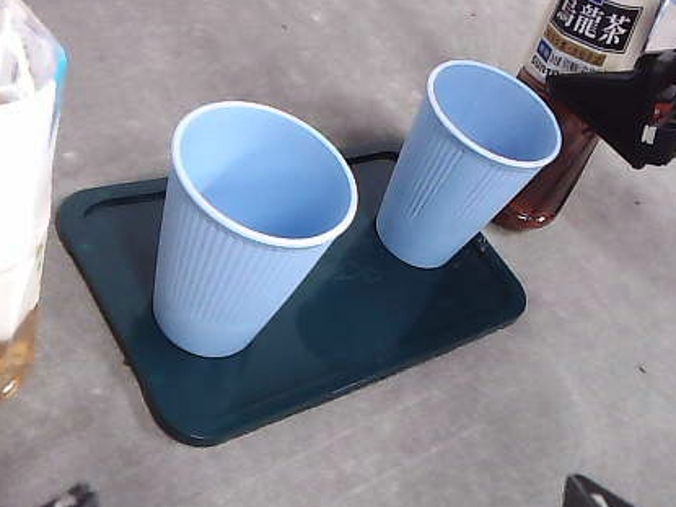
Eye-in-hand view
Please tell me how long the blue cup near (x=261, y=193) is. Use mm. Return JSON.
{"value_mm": 118}
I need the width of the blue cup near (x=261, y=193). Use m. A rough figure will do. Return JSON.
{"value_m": 0.07}
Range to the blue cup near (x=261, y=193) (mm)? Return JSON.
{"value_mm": 365}
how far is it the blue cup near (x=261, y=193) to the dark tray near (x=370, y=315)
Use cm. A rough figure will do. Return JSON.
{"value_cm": 11}
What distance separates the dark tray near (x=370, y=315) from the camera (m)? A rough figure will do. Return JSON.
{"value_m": 0.44}
